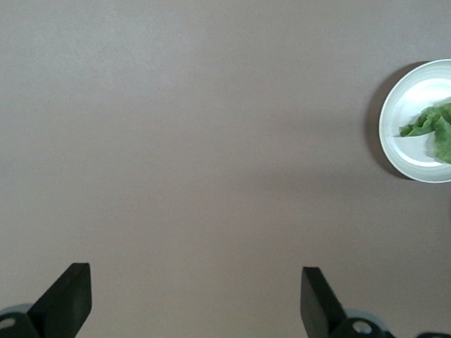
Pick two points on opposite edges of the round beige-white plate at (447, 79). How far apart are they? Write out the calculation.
Actual size ≈ 19.7 cm
Edges: (442, 60), (442, 182)
Apparent size = 182 − 60 = 122 px
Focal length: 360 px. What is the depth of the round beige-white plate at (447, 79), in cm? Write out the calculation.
Depth = focal length × actual size ÷ apparent size = 360 × 19.7 ÷ 122 = 58.1 cm
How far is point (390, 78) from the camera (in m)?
0.575
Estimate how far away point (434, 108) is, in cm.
57.0
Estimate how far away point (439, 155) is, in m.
0.579
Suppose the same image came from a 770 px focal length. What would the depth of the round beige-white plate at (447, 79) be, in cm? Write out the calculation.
Depth = focal length × actual size ÷ apparent size = 770 × 19.7 ÷ 122 = 124.3 cm
